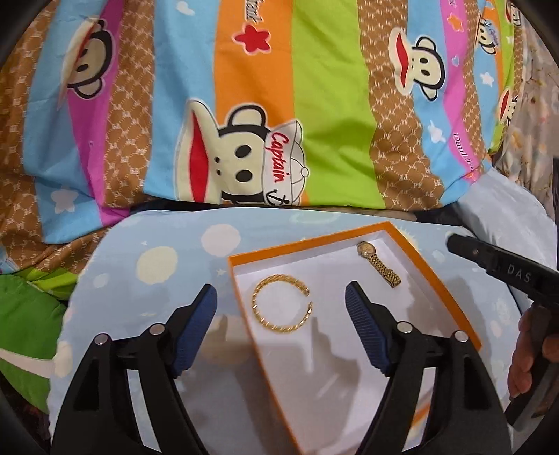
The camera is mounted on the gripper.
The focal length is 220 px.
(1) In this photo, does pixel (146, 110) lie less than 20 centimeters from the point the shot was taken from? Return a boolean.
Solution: False
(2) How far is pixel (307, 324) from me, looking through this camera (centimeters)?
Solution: 18.3
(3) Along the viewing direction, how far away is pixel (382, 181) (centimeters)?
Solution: 36.8
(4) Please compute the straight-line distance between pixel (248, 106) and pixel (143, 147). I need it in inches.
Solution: 7.4
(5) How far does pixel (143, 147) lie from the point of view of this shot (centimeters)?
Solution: 29.5
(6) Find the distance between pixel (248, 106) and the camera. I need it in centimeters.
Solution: 29.5
